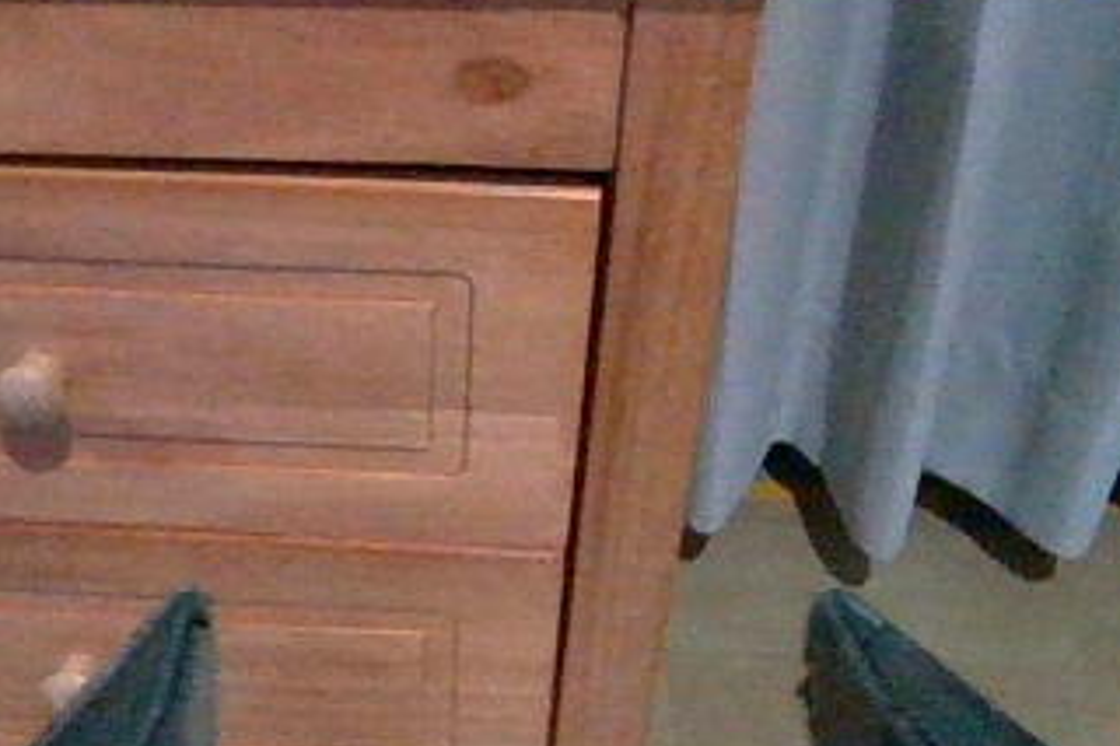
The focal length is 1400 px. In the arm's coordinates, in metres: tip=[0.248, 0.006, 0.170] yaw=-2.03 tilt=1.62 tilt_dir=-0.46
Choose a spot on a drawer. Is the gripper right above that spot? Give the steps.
Drawer: at (43, 351)
Spot straight below the gripper: below the image
Gap right in the image ≈ -0.136 m
Gap up in the image ≈ 0.352 m
Image right, in the arm's axes = (cos(yaw), sin(yaw)) = (cos(-2.03), sin(-2.03)) = (-0.443, -0.896)
Image up, in the arm's axes = (-sin(yaw), cos(yaw)) = (0.896, -0.443)
Move = gap right * image right + gap up * image up = -0.136 * (-0.443, -0.896) + 0.352 * (0.896, -0.443) = (0.376, -0.034) m
Target = tip + move = (0.248, 0.006) + (0.376, -0.034) = (0.624, -0.028) m
Distance to move = sqrt(0.376^2 + (-0.034)^2) = 0.378 m
Lined up (within 0.02 m)? 0.378 >= 0.02, so no
